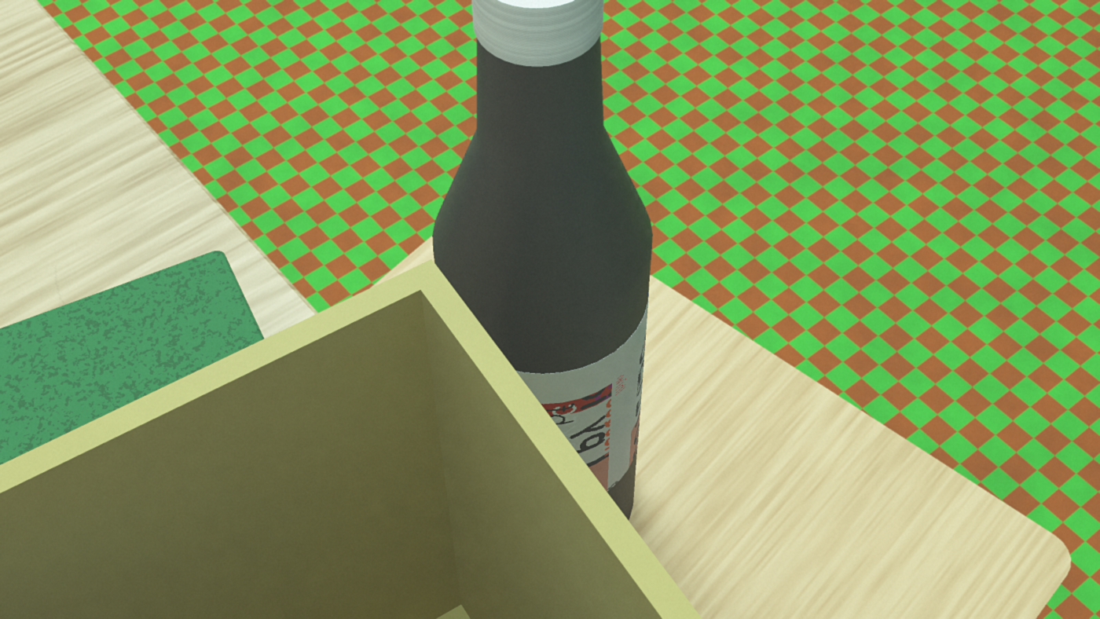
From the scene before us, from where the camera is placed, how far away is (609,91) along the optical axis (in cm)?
164.9

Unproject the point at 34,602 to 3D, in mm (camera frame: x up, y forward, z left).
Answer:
(-70, 346, 122)

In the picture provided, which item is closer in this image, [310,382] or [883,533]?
[310,382]

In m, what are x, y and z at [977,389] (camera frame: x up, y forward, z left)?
(-0.076, 1.398, -0.410)

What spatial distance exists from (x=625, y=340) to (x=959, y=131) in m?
1.295

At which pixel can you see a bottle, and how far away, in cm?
[553, 229], 36.3 cm

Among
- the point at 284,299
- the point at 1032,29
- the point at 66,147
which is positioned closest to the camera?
the point at 284,299

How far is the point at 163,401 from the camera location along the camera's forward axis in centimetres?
32.6

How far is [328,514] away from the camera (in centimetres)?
39.2

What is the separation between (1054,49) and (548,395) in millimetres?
1442

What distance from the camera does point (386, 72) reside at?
5.481 ft

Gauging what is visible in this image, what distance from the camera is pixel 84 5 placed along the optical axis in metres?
1.746

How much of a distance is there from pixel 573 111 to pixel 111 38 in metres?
1.489

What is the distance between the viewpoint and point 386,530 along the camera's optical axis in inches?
16.37

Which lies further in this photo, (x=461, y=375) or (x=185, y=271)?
(x=185, y=271)

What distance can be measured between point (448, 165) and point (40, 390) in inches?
43.78

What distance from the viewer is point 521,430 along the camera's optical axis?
322mm

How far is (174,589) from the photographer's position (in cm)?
37.6
